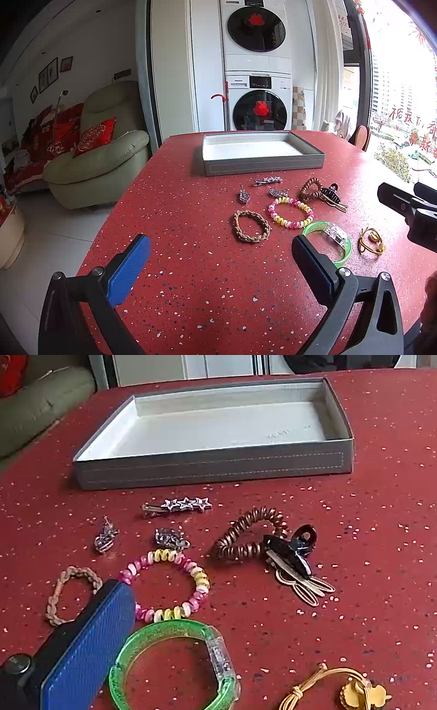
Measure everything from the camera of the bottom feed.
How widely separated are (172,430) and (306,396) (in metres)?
0.196

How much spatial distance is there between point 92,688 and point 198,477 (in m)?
0.297

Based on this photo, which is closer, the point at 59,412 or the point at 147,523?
the point at 147,523

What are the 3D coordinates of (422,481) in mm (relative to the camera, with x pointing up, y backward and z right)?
(44, -316, 191)

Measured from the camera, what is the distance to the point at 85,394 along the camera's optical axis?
121.9 centimetres

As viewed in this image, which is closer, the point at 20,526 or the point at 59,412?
the point at 20,526

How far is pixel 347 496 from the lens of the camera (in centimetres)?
32.0

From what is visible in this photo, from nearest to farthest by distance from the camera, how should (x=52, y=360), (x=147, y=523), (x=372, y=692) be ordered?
(x=372, y=692)
(x=147, y=523)
(x=52, y=360)

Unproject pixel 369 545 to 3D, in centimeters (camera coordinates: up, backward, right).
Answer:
(-1.1, -26.8, 11.3)

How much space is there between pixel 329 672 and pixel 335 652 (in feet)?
0.077

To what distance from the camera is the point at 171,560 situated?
0.286m

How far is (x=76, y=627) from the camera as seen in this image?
3.59 inches

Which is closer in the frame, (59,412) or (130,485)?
(130,485)

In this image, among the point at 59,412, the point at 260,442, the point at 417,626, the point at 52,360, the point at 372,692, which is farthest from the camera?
the point at 52,360

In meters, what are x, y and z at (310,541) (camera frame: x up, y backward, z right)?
(-0.007, -0.258, 0.063)

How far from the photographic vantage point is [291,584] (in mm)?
253

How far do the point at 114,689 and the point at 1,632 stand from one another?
0.124 meters

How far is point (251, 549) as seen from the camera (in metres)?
0.267

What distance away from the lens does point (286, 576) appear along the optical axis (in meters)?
0.260

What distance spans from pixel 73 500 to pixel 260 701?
0.294 m

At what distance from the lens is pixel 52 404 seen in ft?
3.357

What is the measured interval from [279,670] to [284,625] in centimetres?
3.3

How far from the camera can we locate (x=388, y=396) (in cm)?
49.2
